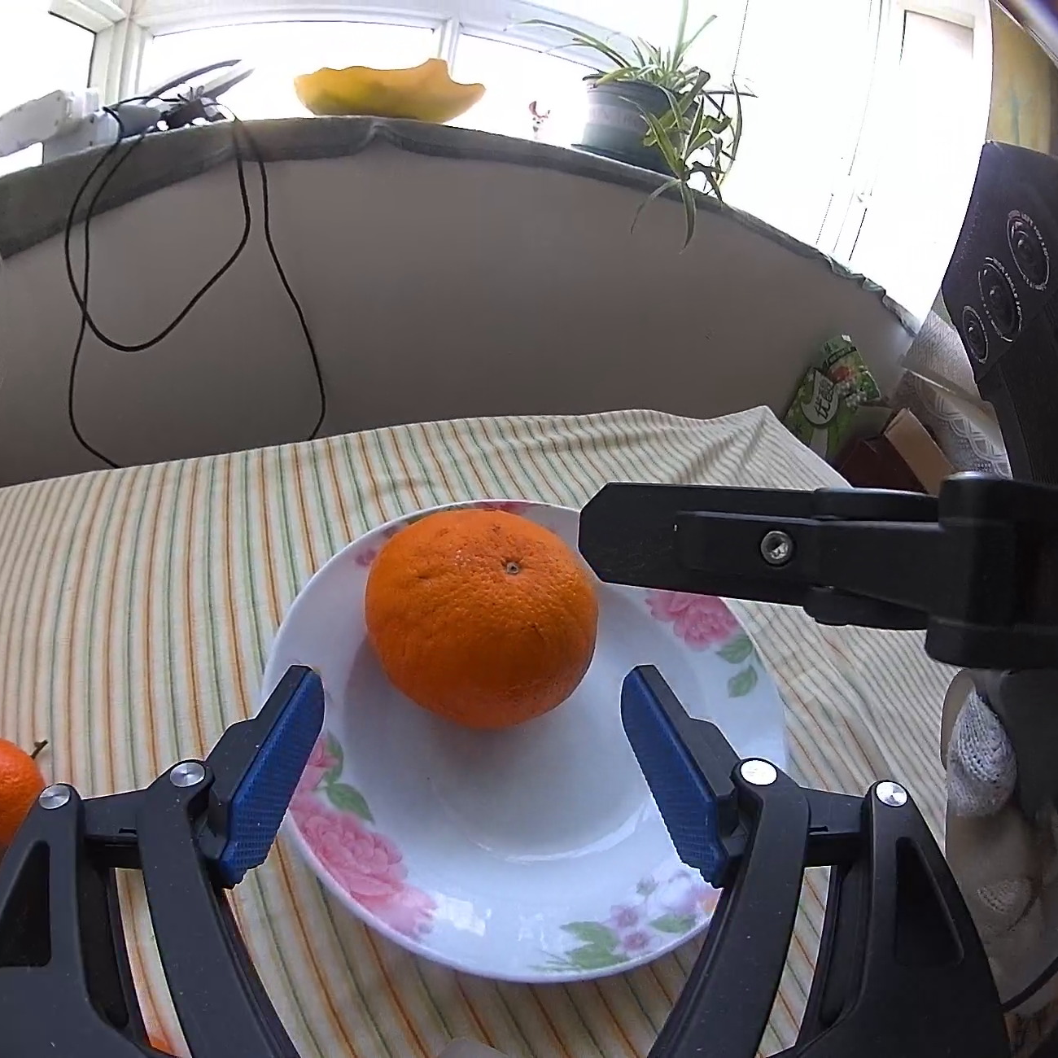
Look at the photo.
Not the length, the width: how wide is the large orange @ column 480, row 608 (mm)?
69 mm
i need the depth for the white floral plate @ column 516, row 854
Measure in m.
0.132 m
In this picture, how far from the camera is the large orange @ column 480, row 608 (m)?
0.131 m
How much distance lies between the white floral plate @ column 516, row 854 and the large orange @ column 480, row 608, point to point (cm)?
8.0 cm
